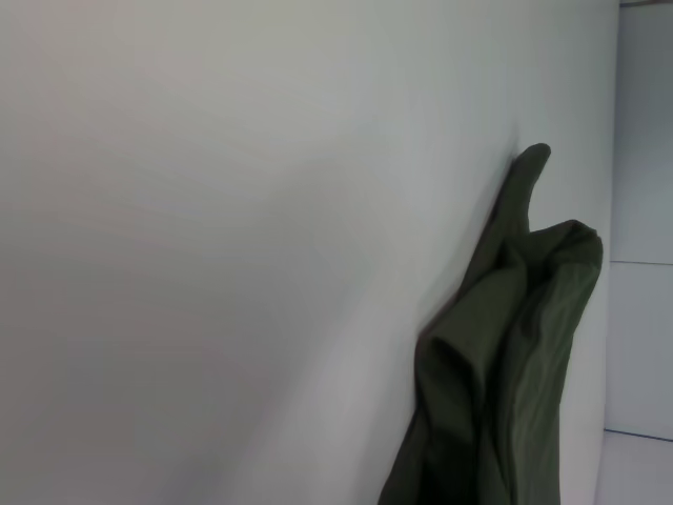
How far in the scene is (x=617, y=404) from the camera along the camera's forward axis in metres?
1.150

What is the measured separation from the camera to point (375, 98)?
0.166 metres

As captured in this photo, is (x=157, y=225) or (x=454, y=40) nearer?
(x=157, y=225)

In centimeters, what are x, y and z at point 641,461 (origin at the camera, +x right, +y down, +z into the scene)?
(54.5, 35.7, 112.9)

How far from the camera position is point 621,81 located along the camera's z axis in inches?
34.55

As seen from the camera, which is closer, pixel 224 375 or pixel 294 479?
pixel 224 375

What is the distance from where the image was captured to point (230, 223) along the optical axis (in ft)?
0.368

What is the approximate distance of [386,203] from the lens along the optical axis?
0.579ft

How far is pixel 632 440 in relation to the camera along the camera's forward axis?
116.8cm

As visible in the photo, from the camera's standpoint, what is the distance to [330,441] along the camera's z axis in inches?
6.18

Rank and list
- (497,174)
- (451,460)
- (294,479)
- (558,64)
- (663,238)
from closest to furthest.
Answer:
1. (294,479)
2. (451,460)
3. (497,174)
4. (558,64)
5. (663,238)

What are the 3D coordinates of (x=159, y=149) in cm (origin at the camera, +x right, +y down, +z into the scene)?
(-2.6, -1.6, 9.8)

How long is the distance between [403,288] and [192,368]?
0.096 m

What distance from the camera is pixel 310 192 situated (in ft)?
0.457

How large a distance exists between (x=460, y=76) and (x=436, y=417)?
0.120 metres

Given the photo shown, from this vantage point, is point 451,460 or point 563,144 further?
point 563,144

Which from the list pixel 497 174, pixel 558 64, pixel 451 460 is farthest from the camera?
pixel 558 64

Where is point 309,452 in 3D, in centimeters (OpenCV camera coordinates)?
(-0.4, 4.4, 14.6)

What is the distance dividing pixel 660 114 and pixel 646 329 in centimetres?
36.3

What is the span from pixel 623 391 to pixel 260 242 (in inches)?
45.86

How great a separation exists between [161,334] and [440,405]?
0.460 ft

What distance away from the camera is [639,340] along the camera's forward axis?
3.496 feet

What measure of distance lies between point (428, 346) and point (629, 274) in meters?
0.908
